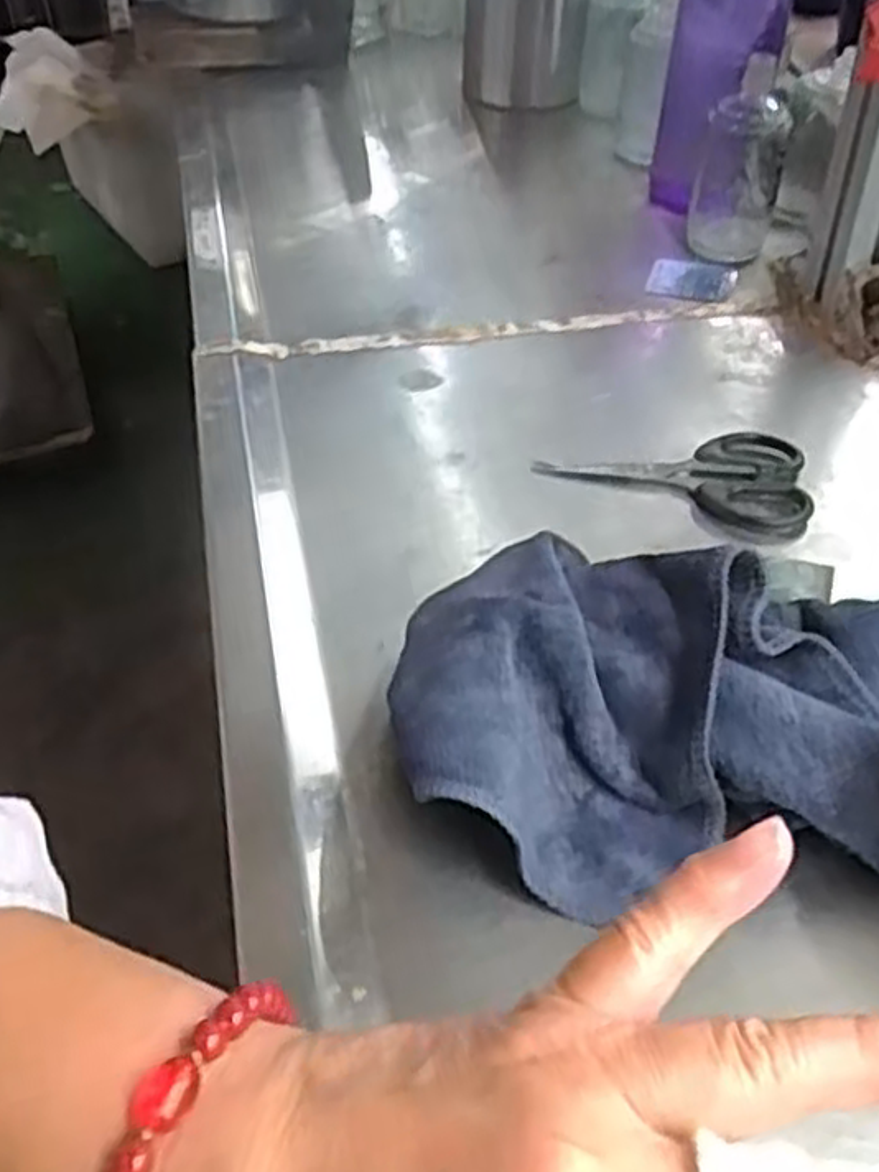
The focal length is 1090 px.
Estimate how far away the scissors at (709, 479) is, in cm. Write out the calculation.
Edges: (536, 463), (790, 540)
Actual size parallel to the image plane: about 13.4 cm
Apparent size = sqrt((790 - 536)^2 + (540 - 463)^2) = 265 px
Depth = focal length * actual size / apparent size = 1090 * 13.4 / 265 = 55.1 cm
